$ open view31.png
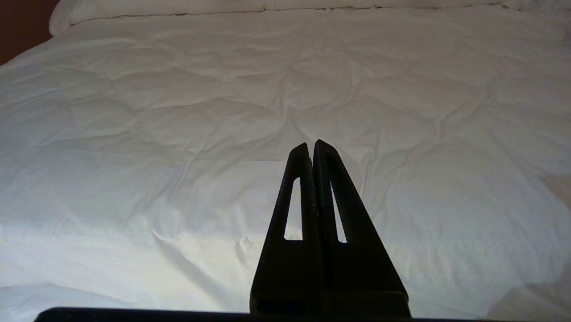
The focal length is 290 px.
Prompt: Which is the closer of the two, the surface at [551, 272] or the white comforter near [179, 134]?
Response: the surface at [551, 272]

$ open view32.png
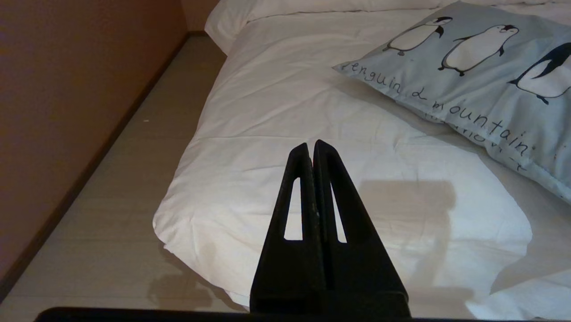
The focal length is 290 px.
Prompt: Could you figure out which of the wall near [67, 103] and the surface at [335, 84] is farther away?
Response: the wall near [67, 103]

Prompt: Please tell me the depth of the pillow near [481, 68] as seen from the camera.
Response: about 0.452 m

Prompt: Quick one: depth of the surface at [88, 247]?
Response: about 1.098 m

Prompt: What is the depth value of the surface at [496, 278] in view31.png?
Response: about 0.386 m

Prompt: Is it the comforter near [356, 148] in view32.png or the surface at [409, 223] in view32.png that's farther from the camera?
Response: the comforter near [356, 148] in view32.png

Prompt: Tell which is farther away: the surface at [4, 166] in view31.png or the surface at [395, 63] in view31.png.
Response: the surface at [395, 63] in view31.png

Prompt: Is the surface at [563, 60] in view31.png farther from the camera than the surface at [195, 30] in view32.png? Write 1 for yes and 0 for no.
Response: 0

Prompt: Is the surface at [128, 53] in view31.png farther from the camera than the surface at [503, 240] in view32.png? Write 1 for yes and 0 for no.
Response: 1

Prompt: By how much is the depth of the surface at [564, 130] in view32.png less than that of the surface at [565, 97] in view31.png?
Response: 0.237 m

